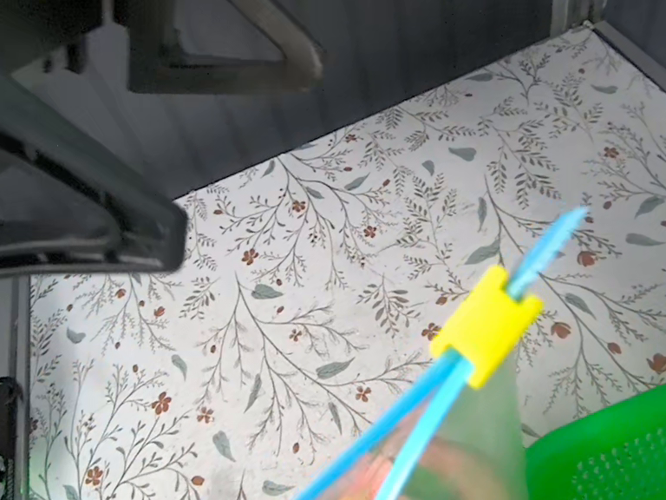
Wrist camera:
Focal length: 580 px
Not the pixel distance, the real one: how far is the point at <197, 411> from the point at <545, 192> (cm)? Answer: 38.0 cm.
What's the distance to the point at <54, 6> from the camera position (cm)? Answer: 16.6 cm.
i need the depth for the point at <180, 316>
Answer in cm. Answer: 58.0 cm.
Where along the depth axis is the point at <268, 216>, counting from the camera (cm)? Answer: 63.7 cm.
In this picture, how far from the camera is the point at <197, 411> (cm)? Answer: 51.2 cm.
How far does the point at <268, 216> sit from the point at <180, 316> (cm)? Answer: 13.8 cm.
what is distance of the point at <8, 370> to the camera
Answer in cm. Answer: 58.3 cm.
What's the camera's distance to the point at <395, 177> (cm)? Answer: 62.8 cm.
